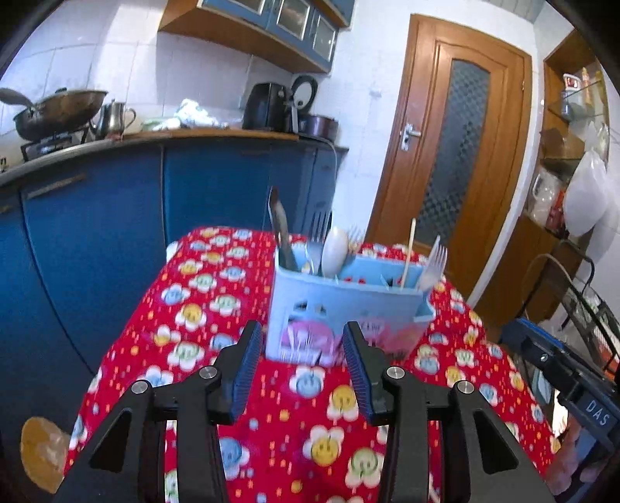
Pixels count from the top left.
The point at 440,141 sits 1123 mm from the camera.
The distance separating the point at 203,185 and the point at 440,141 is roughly 1312 mm.
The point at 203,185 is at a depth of 641 mm.
